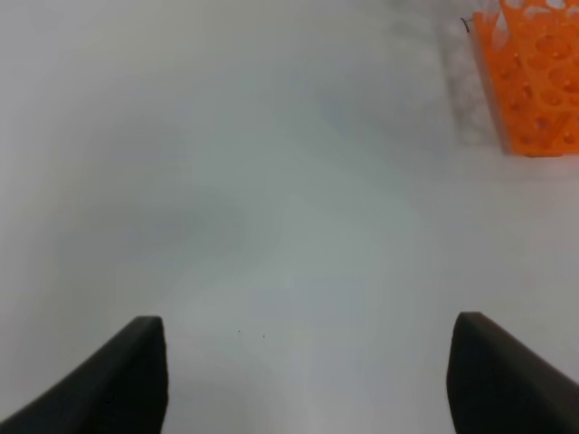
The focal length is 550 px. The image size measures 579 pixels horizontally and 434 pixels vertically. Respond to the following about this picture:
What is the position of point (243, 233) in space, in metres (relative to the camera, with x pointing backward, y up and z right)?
(-0.402, -0.010, -0.037)

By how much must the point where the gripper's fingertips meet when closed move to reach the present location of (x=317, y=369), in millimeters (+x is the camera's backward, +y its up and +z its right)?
(-229, -65, 12)

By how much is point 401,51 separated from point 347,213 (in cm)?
18.4

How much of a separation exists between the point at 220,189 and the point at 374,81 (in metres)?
0.17

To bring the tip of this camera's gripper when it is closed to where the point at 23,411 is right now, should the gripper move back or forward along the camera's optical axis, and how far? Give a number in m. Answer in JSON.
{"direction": "back", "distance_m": 0.039}

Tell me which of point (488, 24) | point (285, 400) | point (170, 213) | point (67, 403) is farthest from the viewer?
point (488, 24)

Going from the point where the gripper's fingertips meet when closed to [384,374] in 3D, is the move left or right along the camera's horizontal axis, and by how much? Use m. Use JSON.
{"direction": "right", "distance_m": 0.054}

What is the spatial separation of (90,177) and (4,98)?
114 millimetres

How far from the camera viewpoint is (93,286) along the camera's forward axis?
1.235 feet

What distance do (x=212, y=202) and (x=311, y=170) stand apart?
8.2 cm

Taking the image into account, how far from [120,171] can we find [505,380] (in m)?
0.38

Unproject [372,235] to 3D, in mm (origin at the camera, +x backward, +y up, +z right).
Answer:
(-405, -11, 57)

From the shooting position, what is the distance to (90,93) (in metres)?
0.47

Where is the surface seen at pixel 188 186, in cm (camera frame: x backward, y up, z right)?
(-42.1, 2.6, -8.1)

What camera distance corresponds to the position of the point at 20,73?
18.61 inches

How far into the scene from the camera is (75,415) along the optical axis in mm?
82

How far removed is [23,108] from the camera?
1.489 ft

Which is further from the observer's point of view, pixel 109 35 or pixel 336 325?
pixel 109 35

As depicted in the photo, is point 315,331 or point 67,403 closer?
point 67,403

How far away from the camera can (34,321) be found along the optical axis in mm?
362

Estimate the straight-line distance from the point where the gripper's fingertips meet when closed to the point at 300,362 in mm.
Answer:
239

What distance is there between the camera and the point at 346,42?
0.51 metres

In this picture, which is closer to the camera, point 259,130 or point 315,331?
point 315,331

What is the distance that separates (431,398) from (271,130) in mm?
238

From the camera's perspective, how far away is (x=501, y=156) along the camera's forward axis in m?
0.45

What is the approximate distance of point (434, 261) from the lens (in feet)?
1.30

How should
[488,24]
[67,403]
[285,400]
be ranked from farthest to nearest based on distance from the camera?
1. [488,24]
2. [285,400]
3. [67,403]
